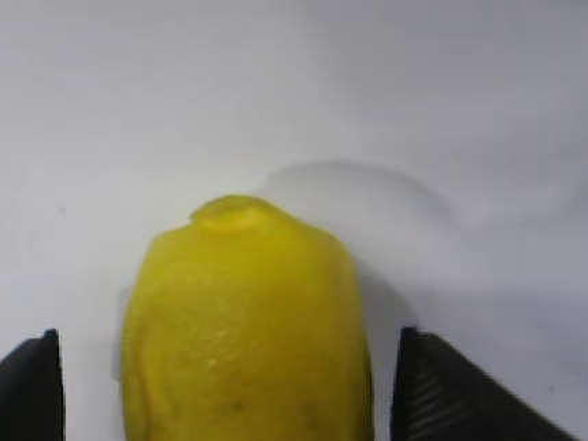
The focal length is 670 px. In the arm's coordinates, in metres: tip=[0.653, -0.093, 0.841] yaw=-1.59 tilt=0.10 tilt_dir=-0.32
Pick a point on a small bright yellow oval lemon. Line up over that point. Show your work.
Small bright yellow oval lemon: at (244, 415)
Going straight down, the gripper lands at: (226, 378)
Gap right in the picture: about 0.001 m
Gap up in the picture: about 0.009 m (as if seen from straight overhead; perspective puts the point's pixel below the landing spot)
Picture right, in the arm's axes = (cos(yaw), sin(yaw)) = (cos(-1.59), sin(-1.59)) = (-0.019, -1.000)
Picture up, in the arm's axes = (-sin(yaw), cos(yaw)) = (1.000, -0.019)
Move = gap right * picture right + gap up * picture up = 0.001 * (-0.019, -1.000) + 0.009 * (1.000, -0.019) = (0.009, -0.001) m
Target = tip + move = (0.653, -0.093) + (0.009, -0.001) = (0.662, -0.094) m
Length of the move = sqrt(0.009^2 + (-0.001)^2) = 0.009 m
Lined up already (within 0.02 m)? 0.009 < 0.02, so yes
